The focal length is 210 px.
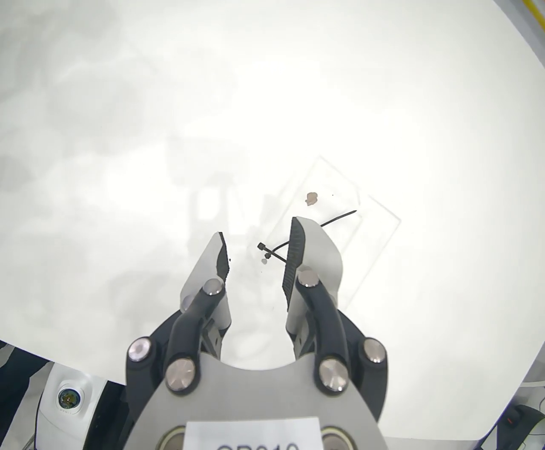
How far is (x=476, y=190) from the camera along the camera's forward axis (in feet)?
0.823

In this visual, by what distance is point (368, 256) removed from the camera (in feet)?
0.748

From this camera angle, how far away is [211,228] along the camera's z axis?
0.194 meters

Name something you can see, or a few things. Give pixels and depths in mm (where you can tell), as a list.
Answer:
- counter [127,128]: 171 mm
- clear sheet [374,242]

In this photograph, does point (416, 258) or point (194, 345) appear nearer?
point (194, 345)

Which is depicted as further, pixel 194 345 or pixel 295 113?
pixel 295 113

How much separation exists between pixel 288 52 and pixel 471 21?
0.268m

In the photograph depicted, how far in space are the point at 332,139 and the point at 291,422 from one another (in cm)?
21.7

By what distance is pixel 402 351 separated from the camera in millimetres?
248

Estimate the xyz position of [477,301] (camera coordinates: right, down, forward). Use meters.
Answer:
(0.294, 0.113, 0.267)

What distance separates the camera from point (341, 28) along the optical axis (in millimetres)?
200

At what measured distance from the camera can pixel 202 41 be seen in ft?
0.579

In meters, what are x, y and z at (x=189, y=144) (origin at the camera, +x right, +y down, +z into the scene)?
(-0.071, -0.068, 0.183)

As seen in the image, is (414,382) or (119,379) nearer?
(119,379)

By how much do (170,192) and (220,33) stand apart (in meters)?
0.154

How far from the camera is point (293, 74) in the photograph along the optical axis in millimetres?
196

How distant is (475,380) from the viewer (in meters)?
0.282
